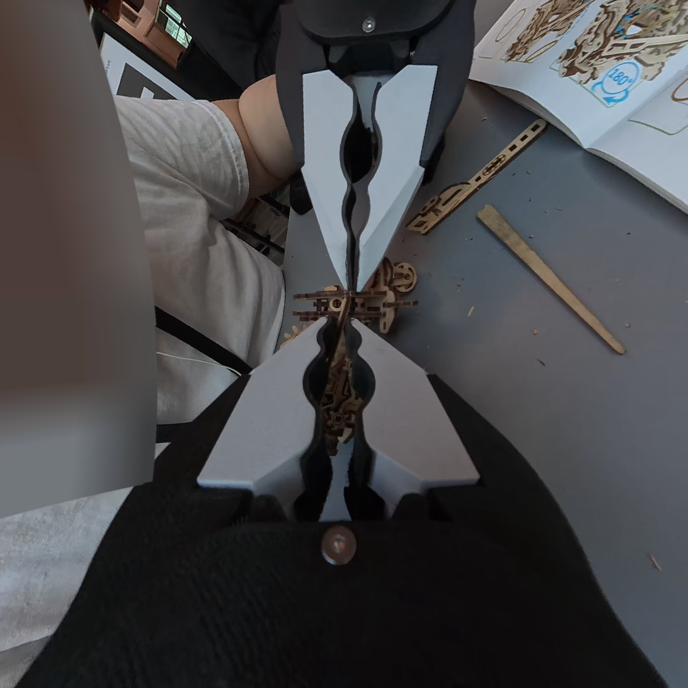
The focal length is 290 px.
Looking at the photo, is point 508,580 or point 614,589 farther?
point 614,589

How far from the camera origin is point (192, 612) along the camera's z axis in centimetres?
4.3

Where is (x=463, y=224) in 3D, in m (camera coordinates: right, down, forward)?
(0.073, -0.074, 0.178)

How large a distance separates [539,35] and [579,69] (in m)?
0.050

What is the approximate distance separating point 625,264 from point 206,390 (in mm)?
291

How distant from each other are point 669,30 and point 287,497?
223 millimetres

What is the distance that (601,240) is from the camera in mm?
121

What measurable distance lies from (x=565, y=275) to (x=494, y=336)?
39mm

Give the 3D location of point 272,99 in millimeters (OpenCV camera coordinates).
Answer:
(-75, -256, 302)

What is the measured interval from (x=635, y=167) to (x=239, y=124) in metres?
0.365

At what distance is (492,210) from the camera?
0.527 feet

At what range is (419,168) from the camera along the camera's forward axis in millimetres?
133

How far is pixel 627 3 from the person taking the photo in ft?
0.414

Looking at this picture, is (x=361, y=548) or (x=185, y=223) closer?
(x=361, y=548)

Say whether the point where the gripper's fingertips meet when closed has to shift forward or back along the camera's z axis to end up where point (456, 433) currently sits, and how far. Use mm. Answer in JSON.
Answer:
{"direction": "back", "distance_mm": 78}

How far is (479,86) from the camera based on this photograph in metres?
0.201

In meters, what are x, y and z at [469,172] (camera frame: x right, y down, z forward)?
(0.081, -0.110, 0.186)

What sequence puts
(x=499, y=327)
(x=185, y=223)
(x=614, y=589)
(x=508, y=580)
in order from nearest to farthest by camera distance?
(x=508, y=580), (x=614, y=589), (x=499, y=327), (x=185, y=223)

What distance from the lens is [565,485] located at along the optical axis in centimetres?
10.7

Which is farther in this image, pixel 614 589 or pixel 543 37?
pixel 543 37

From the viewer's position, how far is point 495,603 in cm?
4.3

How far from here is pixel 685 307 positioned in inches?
3.82

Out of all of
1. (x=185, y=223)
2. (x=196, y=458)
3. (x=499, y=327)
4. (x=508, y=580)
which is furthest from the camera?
(x=185, y=223)

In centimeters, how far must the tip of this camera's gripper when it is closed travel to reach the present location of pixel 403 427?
8.6

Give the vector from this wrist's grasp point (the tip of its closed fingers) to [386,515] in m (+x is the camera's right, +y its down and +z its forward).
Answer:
(0.025, 0.105, 0.002)

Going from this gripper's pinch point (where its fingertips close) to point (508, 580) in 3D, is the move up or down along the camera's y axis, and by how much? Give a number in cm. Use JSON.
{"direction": "down", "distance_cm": 5.1}

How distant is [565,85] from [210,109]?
1.080 ft
